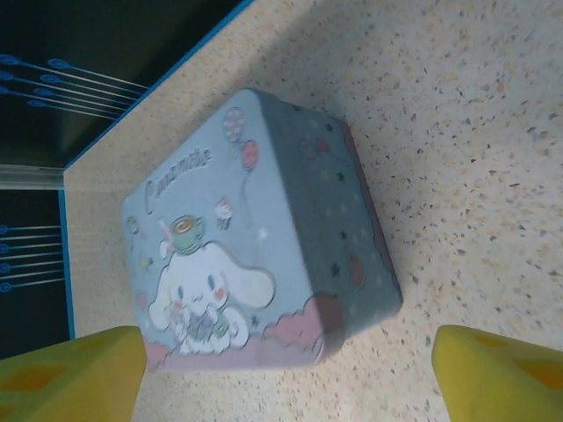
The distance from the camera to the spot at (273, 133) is 15.4 cm.
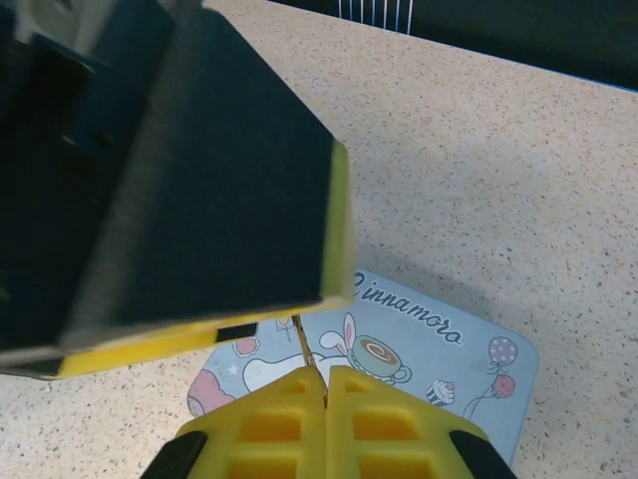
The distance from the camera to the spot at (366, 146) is 42.1 cm.
